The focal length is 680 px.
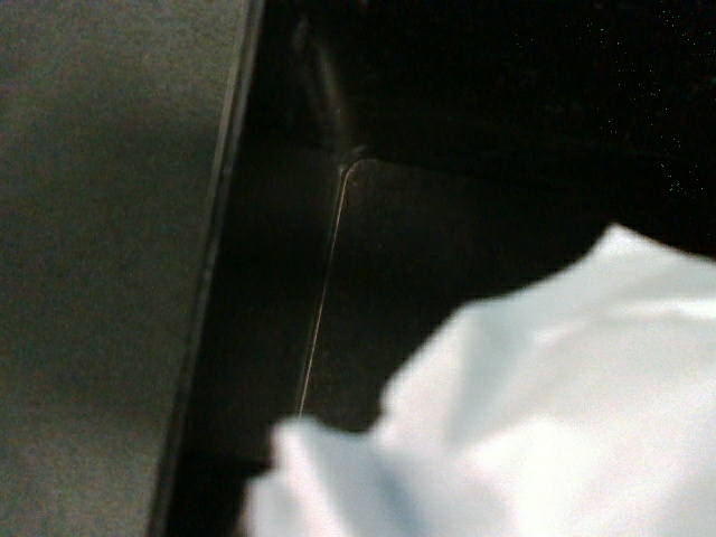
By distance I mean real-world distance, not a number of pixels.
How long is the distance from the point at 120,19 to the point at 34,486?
13.7 centimetres

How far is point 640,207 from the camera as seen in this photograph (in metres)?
0.189

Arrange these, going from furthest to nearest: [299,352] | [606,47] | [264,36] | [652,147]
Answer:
1. [299,352]
2. [652,147]
3. [606,47]
4. [264,36]

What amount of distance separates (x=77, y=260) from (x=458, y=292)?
110 mm

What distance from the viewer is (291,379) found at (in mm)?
187

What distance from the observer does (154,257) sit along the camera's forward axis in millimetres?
198

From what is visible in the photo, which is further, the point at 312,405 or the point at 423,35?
the point at 312,405

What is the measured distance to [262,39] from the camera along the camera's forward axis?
0.067 m

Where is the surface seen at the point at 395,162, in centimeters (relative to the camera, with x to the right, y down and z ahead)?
(1.0, -3.0, 19.2)

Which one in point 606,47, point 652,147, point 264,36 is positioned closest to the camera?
point 264,36

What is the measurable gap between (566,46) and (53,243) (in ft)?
0.524

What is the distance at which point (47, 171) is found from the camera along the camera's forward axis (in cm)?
19.9

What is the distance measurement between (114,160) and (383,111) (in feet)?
0.313

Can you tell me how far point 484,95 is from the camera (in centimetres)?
11.8

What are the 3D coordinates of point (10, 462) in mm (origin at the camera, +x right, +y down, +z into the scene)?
(-101, 56, 199)

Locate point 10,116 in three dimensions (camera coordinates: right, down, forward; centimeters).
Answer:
(-10.1, -4.4, 19.9)

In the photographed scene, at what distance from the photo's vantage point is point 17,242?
0.653 feet

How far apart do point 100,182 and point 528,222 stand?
0.123m

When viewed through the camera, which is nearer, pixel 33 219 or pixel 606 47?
pixel 606 47

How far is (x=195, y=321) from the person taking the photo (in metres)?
0.065

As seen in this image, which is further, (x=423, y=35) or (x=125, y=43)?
(x=125, y=43)

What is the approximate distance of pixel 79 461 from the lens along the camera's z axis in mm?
199

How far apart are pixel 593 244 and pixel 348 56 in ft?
0.365
